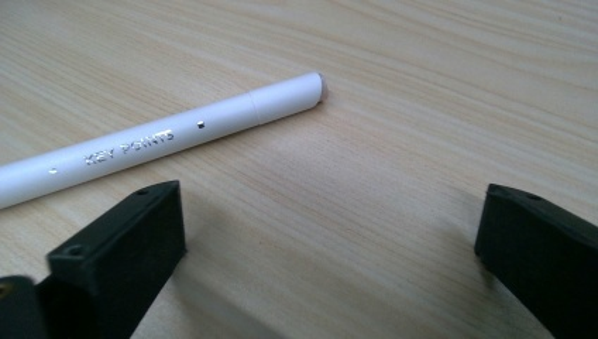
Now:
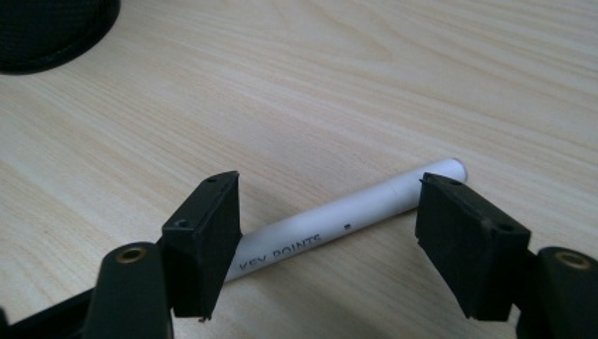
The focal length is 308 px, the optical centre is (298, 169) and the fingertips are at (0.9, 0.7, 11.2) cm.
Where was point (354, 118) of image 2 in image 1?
[239, 51]
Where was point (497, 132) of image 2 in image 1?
[371, 63]
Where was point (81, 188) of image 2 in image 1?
out of view
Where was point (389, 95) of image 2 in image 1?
[277, 33]
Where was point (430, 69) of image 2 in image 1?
[320, 13]
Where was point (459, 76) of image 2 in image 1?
[345, 19]
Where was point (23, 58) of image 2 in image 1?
out of view
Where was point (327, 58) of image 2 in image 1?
[224, 2]
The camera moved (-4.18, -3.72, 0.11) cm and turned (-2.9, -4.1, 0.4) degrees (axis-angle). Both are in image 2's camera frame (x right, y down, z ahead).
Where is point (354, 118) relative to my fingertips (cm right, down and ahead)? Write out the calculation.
Match in image 1: (239, 51)
Lens distortion: small
With the camera's turn undone = (239, 51) rotated by (2.9, 4.1, -0.4) degrees = (260, 35)
Shift in x = 260 - 354 = -94 px
Pixels from centre = 260 - 298 = -38 px
Depth = (focal length * move right - pixels from centre * move ahead) / shift = (308 * (-4.18) - (-38) * 0.11) / (-94) = (-1287.44 - (-4.18)) / (-94) = -1283.26 / (-94) = 13.7 cm
Right of the camera = (x - centre x) * depth / focal length = (354 - 298) * 13.7 / 308 = 2.5 cm
Down from the camera = (y - centre y) * depth / focal length = (118 - 169) * 13.7 / 308 = -2.3 cm
From the fingertips = (right, down, depth) - fingertips = (2.5, -2.3, 13.7) - (0.9, 0.7, 11.2) = (1.6, -3.0, 2.5) cm
Between the fingers? no
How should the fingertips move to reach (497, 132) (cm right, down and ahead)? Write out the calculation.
Match in image 1: (371, 63)
Lens distortion: small
With the camera's turn undone = (371, 63) rotated by (2.9, 4.1, -0.4) degrees = (396, 42)
Shift in x = 396 - 497 = -101 px
Pixels from centre = 396 - 298 = 98 px
Depth = (focal length * move right - pixels from centre * move ahead) / shift = (308 * (-4.18) - 98 * 0.11) / (-101) = (-1287.44 - 10.78) / (-101) = -1298.22 / (-101) = 12.9 cm
Right of the camera = (x - centre x) * depth / focal length = (497 - 298) * 12.9 / 308 = 8.3 cm
Down from the camera = (y - centre y) * depth / focal length = (132 - 169) * 12.9 / 308 = -1.5 cm
From the fingertips = (right, down, depth) - fingertips = (8.3, -1.5, 12.9) - (0.9, 0.7, 11.2) = (7.4, -2.2, 1.7) cm
Between the fingers? no
